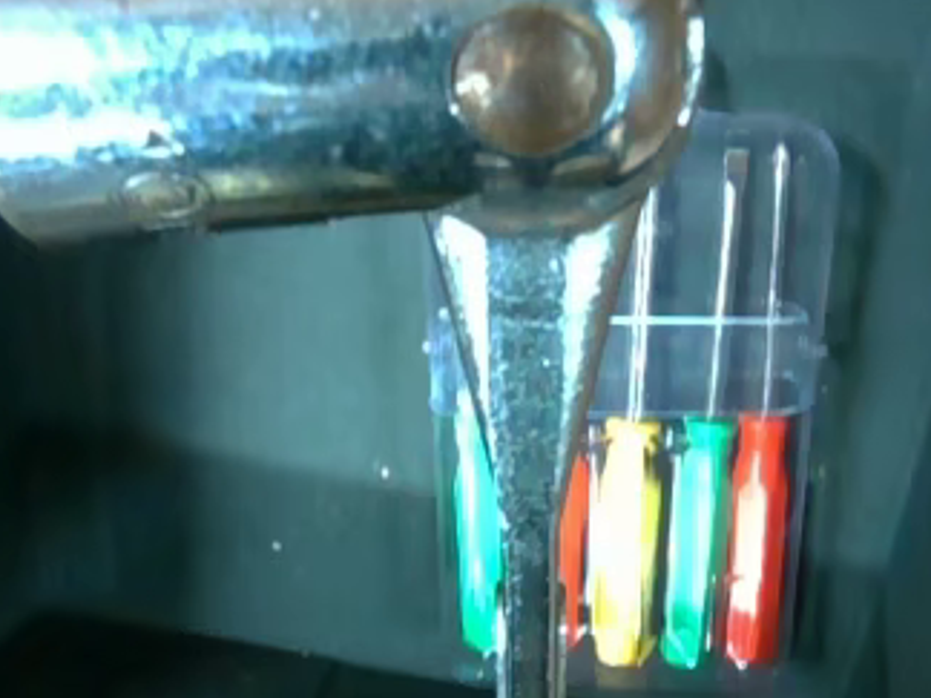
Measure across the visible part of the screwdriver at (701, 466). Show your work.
Physical size ~ 10.6 cm
Opposite edges: (687, 668), (725, 152)
Size in the image = sqrt((725 - 687)**2 + (668 - 152)**2) = 517 px
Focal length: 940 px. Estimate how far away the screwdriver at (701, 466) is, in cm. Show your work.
Distance = focal length * physical size / size in the image = 940 * 10.6 / 517 = 19.3 cm
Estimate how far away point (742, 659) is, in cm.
19.8
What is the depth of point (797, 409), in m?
0.19
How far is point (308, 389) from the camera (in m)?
0.20
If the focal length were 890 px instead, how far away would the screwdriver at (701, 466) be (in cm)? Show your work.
Distance = focal length * physical size / size in the image = 890 * 10.6 / 517 = 18.2 cm
